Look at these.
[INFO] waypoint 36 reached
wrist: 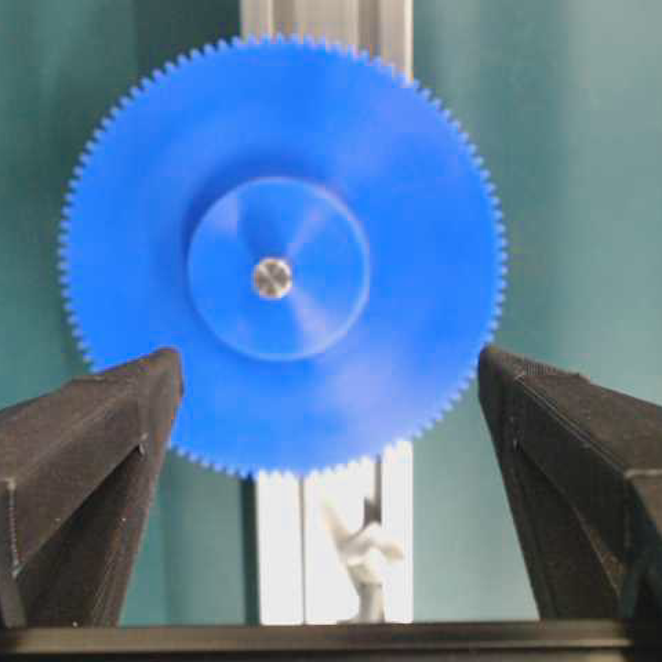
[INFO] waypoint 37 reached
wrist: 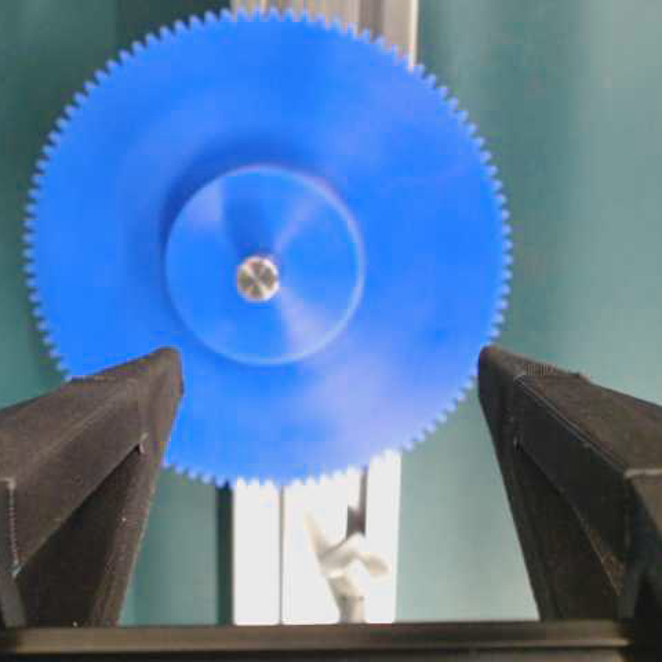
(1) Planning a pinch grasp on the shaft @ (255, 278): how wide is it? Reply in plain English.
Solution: Roughly 12mm.
